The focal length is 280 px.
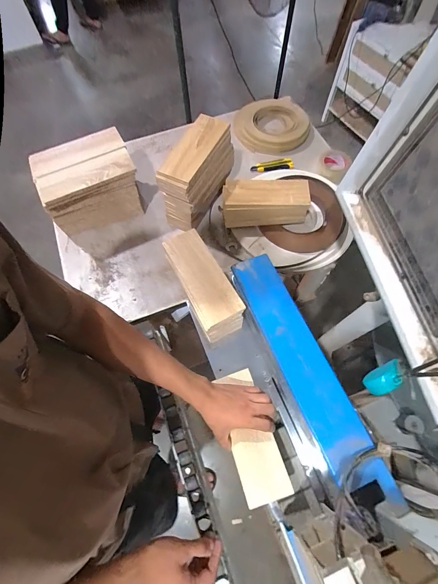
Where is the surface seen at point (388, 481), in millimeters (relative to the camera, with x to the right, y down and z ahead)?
(313, 351, 516)

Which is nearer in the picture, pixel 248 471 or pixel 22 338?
pixel 22 338

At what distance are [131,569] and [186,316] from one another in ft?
3.325

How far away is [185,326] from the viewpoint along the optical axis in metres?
1.407

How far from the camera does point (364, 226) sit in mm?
512

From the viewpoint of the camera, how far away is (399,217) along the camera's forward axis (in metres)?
0.441

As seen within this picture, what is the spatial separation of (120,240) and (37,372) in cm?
60.2

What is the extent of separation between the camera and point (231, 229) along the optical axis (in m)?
0.862

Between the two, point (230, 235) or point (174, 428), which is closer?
point (174, 428)

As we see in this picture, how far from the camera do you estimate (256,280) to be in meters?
0.682

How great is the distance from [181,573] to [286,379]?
14.54 inches

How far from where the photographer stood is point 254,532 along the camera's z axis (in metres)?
1.344

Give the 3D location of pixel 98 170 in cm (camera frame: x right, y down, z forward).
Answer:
(-31.8, -32.0, 73.7)

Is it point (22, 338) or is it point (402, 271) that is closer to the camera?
point (22, 338)

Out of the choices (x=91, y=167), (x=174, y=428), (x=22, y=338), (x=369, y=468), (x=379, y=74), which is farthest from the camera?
(x=379, y=74)

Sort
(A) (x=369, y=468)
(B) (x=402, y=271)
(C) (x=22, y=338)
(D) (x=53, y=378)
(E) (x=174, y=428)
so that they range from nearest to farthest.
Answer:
1. (C) (x=22, y=338)
2. (D) (x=53, y=378)
3. (B) (x=402, y=271)
4. (A) (x=369, y=468)
5. (E) (x=174, y=428)

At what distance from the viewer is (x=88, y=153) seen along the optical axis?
0.769m

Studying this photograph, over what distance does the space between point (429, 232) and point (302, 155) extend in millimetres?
732

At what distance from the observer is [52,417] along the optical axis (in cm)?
31.9

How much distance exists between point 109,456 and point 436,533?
50.0 cm

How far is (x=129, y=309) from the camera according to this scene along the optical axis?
2.579 ft

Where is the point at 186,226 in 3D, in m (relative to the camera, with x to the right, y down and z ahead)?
(-0.101, -0.200, 0.851)

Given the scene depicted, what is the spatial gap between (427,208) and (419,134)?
10.7cm
